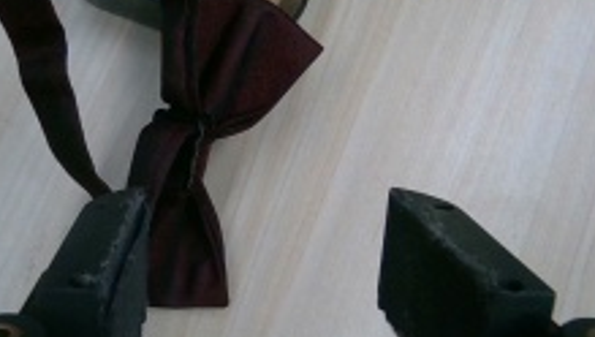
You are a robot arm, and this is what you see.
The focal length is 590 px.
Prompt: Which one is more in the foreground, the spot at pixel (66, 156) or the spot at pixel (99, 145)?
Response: the spot at pixel (66, 156)

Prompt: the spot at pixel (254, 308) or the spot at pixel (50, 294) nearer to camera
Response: the spot at pixel (50, 294)

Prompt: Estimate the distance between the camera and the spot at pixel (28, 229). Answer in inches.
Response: ~8.8 inches

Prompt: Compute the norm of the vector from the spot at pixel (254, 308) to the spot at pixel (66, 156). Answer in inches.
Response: ~4.1 inches

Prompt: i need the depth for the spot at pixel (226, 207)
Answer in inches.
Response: ~9.3 inches

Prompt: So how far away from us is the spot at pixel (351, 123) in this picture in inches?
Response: ~9.9 inches

